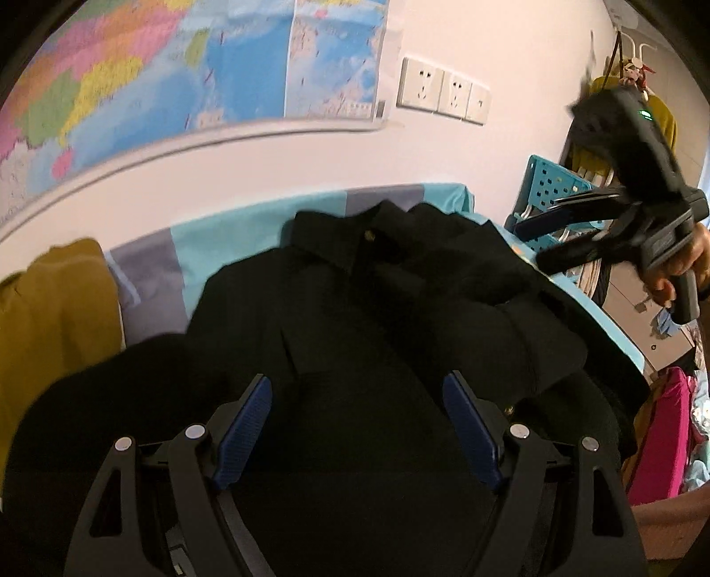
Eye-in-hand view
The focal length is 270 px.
Checking: how far is the black button-front jacket seen at (381, 310) from my camera right now (millimeters)? Digits only.
=> 262
what depth is the turquoise-and-grey cover seen at (231, 239) at
(in millimeters) Digits only.
=> 315
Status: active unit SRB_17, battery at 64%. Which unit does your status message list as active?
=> SRB_17
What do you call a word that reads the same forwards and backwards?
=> A word that reads the same in both directions is called a palindrome.
Give me the depth of the brass button seen at (368, 233). (in millimeters) Digits only.
=> 328
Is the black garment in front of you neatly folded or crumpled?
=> Crumpled
Need to know how much deeper point (493, 230) is than point (425, 378). (in millimeters) Digits only.
=> 179
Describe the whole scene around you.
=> I'm looking at a bed with a turquoise and grey cover, where a crumpled black garment is spread out and a brownish-yellow cushion-like object sits on the left. A colourful map and a row of white power sockets are on the white wall behind. On the right, a hand holds a black gripper-like device, with a turquoise basket and some hanging clothes further back.
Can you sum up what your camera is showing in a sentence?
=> A rumpled black garment lies on a bed in front of my gripper, with a colourful map on the wall behind it and another gripper-like device held by a hand on the right.
